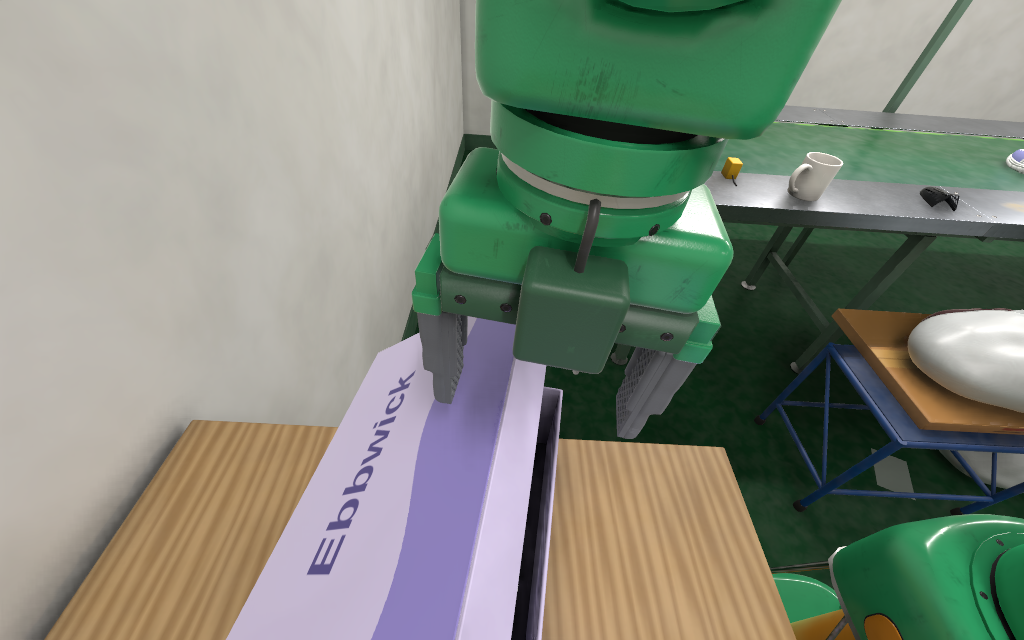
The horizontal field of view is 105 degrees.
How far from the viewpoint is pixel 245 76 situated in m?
0.557

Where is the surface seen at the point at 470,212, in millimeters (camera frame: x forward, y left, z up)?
(123, 13, 34)

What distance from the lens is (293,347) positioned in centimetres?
72.7

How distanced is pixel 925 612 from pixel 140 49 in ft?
3.038

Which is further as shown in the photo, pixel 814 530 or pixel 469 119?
pixel 469 119

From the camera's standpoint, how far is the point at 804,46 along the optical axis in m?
0.075

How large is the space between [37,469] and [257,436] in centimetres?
16.7

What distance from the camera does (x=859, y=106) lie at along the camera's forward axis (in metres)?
2.776

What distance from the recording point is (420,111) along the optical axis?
1.592 m

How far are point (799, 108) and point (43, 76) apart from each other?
6.835 ft

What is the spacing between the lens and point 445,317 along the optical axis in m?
0.174

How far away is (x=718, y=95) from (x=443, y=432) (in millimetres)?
219

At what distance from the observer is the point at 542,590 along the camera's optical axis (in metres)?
0.277

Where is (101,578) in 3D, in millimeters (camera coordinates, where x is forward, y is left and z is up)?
(360, 377, -237)

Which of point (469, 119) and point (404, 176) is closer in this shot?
point (404, 176)

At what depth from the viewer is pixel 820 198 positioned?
3.347 ft

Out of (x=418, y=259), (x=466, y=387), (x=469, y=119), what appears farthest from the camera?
(x=469, y=119)

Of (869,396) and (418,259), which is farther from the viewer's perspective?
(418,259)

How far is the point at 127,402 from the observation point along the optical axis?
40.8 cm

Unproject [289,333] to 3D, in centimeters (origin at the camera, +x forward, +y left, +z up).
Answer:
(71.1, 40.3, -2.4)

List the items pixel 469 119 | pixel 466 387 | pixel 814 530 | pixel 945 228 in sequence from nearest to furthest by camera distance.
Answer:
pixel 466 387
pixel 945 228
pixel 814 530
pixel 469 119

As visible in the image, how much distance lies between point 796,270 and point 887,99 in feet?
5.690

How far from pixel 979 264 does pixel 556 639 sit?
3423mm
